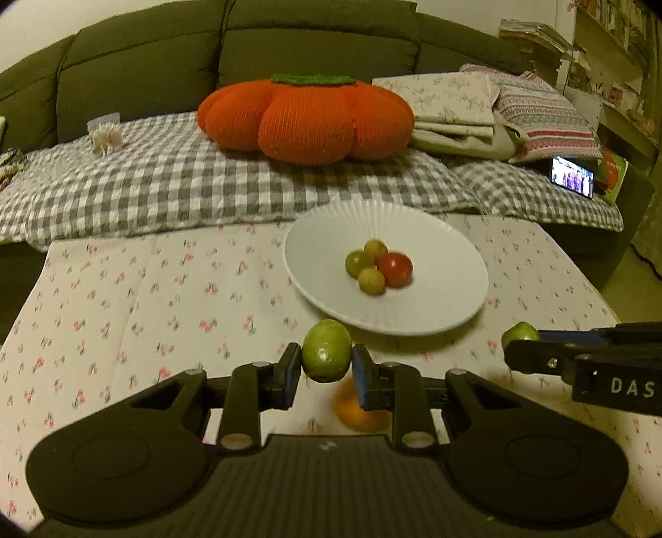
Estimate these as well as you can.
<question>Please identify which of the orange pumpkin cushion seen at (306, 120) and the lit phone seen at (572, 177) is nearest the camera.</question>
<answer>the orange pumpkin cushion</answer>
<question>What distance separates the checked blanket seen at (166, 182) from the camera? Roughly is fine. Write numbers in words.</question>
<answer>thirty-seven centimetres</answer>
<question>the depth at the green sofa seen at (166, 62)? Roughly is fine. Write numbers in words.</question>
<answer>sixty-three centimetres</answer>
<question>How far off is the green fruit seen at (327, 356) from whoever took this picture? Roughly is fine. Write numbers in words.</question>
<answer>fourteen centimetres</answer>
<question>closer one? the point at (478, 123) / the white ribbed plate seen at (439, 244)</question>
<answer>the white ribbed plate seen at (439, 244)</answer>
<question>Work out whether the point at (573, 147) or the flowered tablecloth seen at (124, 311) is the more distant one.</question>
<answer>the point at (573, 147)</answer>
